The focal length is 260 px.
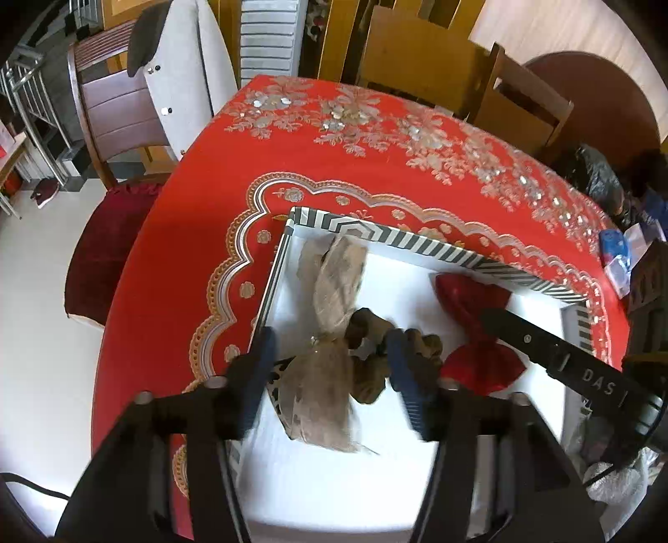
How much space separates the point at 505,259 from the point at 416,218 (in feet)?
0.37

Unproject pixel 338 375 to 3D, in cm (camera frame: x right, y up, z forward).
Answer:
(0.4, -5.1, 12.2)

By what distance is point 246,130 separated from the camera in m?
0.24

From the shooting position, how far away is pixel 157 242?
173 millimetres

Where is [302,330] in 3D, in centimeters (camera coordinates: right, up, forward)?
(-1.9, -3.7, 16.3)

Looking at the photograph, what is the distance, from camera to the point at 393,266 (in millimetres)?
192

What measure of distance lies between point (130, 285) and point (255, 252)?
0.348 ft

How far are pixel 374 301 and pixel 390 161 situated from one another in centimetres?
16.1

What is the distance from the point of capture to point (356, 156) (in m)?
0.25

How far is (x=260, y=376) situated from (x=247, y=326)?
0.255 ft

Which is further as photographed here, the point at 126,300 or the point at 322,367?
the point at 126,300

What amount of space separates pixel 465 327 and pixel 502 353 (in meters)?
0.04

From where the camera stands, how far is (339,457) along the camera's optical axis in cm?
13.2

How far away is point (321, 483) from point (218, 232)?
0.19 metres

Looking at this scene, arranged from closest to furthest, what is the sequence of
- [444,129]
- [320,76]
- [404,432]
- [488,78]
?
[404,432], [444,129], [488,78], [320,76]

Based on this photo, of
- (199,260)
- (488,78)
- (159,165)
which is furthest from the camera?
(159,165)

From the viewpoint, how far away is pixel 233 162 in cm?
21.8

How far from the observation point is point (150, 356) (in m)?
0.14

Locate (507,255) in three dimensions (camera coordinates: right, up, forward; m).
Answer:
(0.191, 0.019, 0.230)

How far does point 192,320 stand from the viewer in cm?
15.5

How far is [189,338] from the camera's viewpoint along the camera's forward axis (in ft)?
0.49

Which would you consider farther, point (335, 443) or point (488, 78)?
point (488, 78)

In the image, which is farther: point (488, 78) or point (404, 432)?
point (488, 78)
